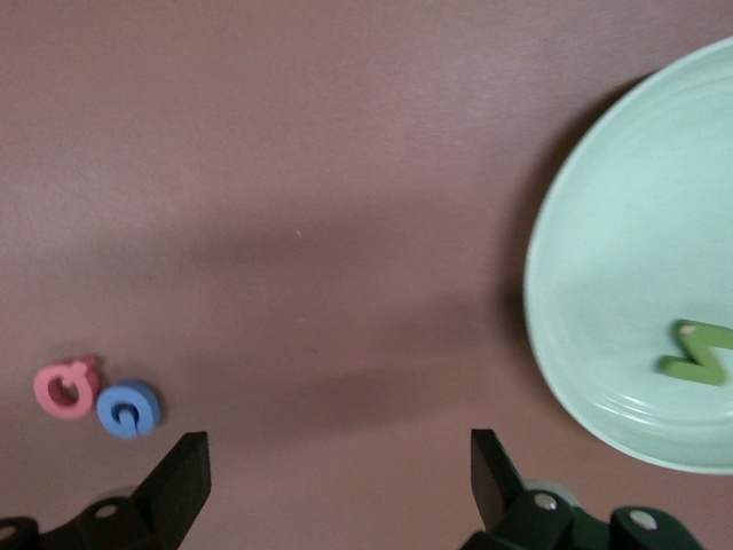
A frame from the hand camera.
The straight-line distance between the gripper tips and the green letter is 0.19 metres.
